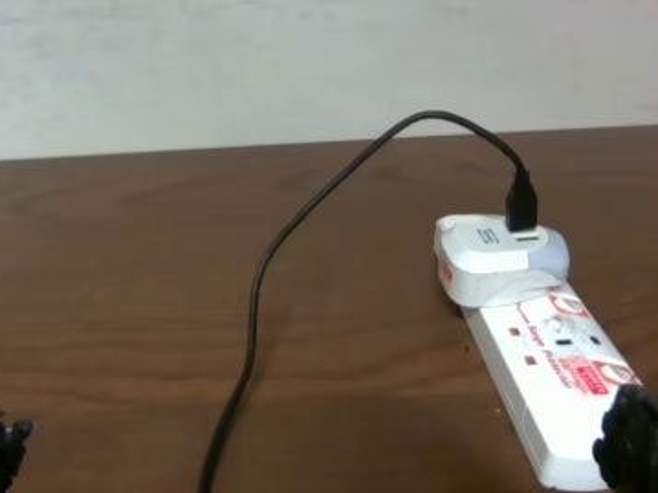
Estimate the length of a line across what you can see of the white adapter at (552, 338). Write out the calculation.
Actual span ≈ 6.4 cm
Opposite edges: (489, 370), (593, 319)
Apparent span = √((593 - 489)² + (370 - 319)²) = 116 px
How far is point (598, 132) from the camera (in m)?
0.61
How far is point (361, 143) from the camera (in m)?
0.61
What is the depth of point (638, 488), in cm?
8.5
